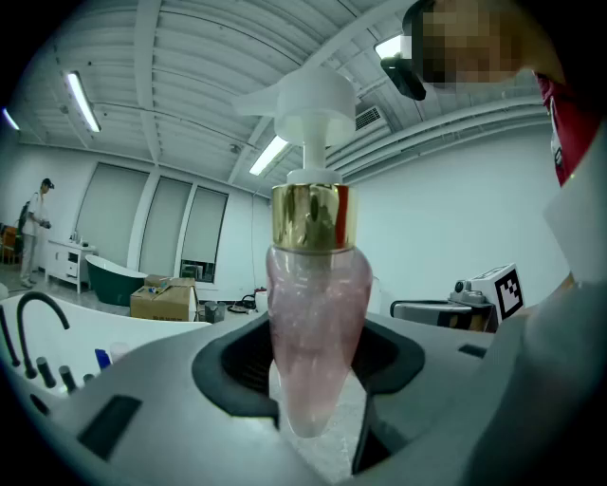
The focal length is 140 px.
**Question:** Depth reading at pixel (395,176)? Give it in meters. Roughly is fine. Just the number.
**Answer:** 1.9

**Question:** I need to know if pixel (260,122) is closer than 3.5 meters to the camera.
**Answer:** yes

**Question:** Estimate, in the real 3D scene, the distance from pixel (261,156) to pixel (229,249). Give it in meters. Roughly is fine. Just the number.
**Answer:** 2.2

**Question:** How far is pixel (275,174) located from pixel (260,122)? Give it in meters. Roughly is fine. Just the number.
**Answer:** 1.5

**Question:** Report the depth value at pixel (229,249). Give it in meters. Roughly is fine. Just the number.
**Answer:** 3.2

